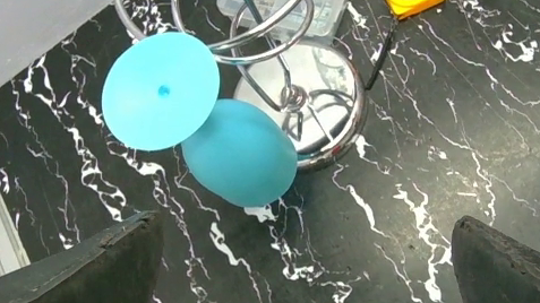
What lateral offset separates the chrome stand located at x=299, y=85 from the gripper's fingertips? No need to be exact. left by 0.01 metres
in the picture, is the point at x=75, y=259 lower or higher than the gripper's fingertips lower
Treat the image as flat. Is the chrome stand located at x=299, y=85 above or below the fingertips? above
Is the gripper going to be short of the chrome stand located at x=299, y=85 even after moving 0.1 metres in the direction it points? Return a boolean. true
